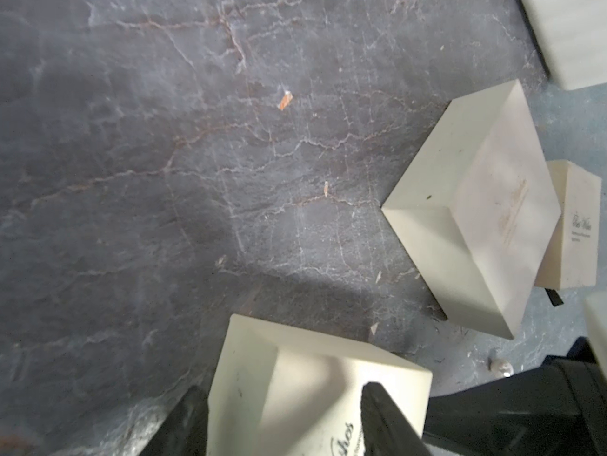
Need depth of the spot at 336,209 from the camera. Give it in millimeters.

~146 millimeters.

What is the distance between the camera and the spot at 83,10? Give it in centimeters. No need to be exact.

~9 centimeters.

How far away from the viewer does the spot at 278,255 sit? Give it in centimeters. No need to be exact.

~13 centimeters.

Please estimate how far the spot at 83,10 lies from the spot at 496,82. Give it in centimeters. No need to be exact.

~25 centimeters.

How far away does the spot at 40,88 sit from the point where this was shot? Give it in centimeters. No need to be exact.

~8 centimeters.

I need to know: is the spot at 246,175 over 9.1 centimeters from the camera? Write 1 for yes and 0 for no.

1

